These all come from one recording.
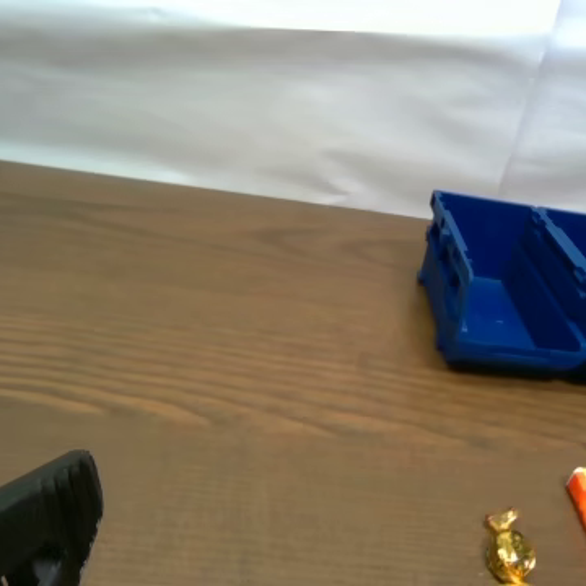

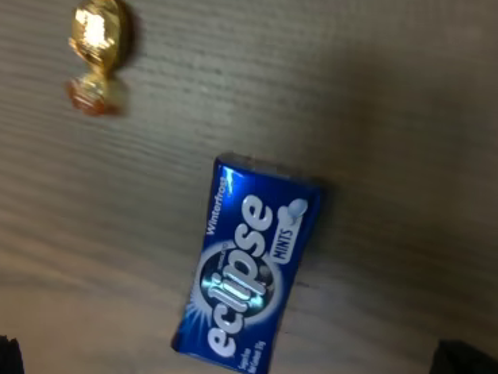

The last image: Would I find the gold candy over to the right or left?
Left.

